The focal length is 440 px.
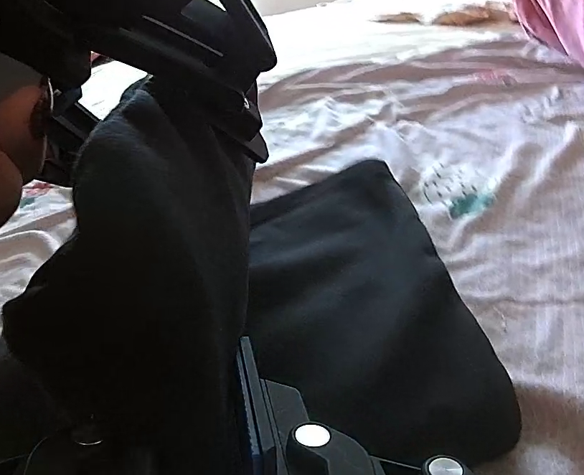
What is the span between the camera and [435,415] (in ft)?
0.46

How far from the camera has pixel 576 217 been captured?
0.778 feet

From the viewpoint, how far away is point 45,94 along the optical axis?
83mm

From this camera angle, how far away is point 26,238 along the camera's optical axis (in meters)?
0.38

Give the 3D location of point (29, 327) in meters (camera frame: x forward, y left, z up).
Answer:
(0.069, 0.048, -0.017)

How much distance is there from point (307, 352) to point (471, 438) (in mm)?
80

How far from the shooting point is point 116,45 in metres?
0.10

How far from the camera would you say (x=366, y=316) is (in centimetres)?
19.3

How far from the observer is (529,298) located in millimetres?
197

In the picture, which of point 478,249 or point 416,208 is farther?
point 416,208

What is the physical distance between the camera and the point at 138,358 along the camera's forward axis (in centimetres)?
7.5

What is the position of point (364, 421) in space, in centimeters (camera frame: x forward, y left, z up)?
(14.9, -2.9, -6.6)

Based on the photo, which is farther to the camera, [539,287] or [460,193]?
[460,193]

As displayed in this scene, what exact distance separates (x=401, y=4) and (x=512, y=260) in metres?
1.17

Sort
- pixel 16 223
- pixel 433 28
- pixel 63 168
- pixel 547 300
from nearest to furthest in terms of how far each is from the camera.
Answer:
pixel 63 168 < pixel 547 300 < pixel 16 223 < pixel 433 28

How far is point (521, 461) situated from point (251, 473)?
0.11 meters

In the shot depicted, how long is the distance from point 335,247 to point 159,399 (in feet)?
0.58

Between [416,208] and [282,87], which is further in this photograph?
[282,87]

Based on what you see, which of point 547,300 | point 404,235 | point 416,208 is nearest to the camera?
point 547,300

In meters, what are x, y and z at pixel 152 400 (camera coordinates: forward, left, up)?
(0.077, 0.026, -0.032)

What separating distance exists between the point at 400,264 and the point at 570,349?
96mm

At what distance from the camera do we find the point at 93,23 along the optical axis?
0.09 meters

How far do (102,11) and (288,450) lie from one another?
0.11 metres
